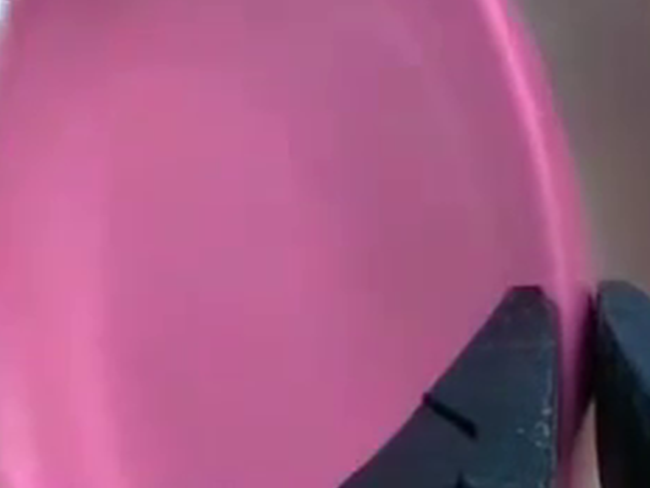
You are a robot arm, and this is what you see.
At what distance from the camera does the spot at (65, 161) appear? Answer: approximately 22.6 centimeters
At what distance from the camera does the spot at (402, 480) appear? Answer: approximately 6.4 centimeters
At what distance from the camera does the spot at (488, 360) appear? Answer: approximately 8.3 centimeters
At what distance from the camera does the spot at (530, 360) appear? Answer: approximately 8.2 centimeters
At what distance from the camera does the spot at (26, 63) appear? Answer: approximately 22.2 centimeters
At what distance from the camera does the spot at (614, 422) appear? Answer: approximately 8.3 centimeters
